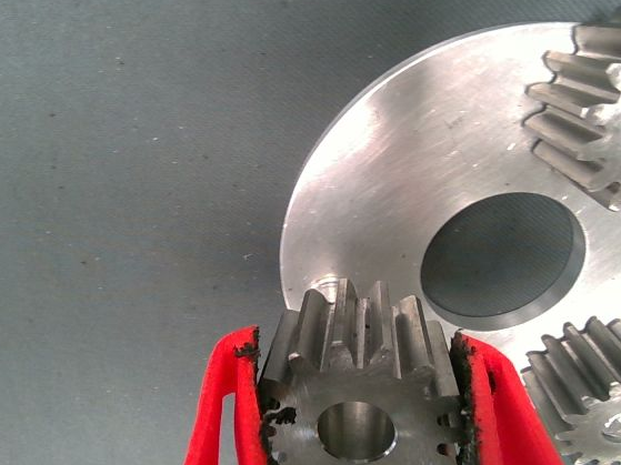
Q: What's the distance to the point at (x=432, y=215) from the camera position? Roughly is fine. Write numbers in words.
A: one hundred twenty-eight millimetres
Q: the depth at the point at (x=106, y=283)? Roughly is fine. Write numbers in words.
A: one hundred forty-seven millimetres
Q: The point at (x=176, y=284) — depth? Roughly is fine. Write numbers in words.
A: one hundred forty-seven millimetres
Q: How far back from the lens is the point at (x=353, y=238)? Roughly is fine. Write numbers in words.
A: one hundred thirty-two millimetres
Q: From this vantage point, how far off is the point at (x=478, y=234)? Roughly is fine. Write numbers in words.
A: one hundred thirty-six millimetres
